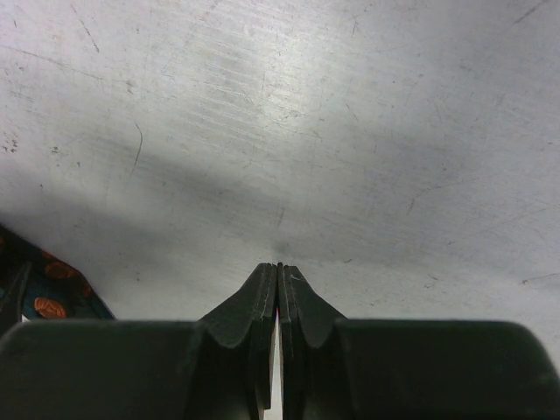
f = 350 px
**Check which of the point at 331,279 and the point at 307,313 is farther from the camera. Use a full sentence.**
Between the point at 331,279 and the point at 307,313, the more distant from the lens is the point at 331,279.

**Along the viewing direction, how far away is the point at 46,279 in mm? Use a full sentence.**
In camera coordinates, the point at 46,279 has a depth of 205 mm.

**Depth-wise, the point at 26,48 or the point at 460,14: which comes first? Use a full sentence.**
Comparing the point at 26,48 and the point at 460,14, the smaller distance from the camera belongs to the point at 460,14.

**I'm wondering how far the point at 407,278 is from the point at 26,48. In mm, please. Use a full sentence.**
distance from the point at 26,48 to the point at 407,278 is roughly 183 mm

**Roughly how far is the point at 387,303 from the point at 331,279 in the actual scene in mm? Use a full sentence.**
The point at 387,303 and the point at 331,279 are 29 mm apart.

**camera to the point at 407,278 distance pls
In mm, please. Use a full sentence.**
The distance from the camera to the point at 407,278 comes out to 151 mm.

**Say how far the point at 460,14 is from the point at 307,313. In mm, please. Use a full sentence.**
In the real scene, the point at 460,14 and the point at 307,313 are separated by 92 mm, point to point.

